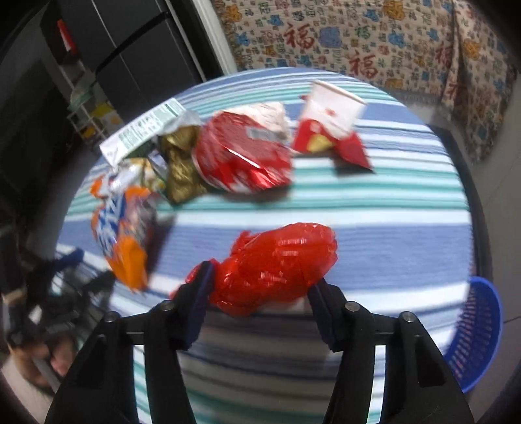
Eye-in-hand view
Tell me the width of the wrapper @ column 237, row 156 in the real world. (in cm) 8.7 centimetres
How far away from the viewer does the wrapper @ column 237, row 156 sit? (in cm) 15.7 centimetres
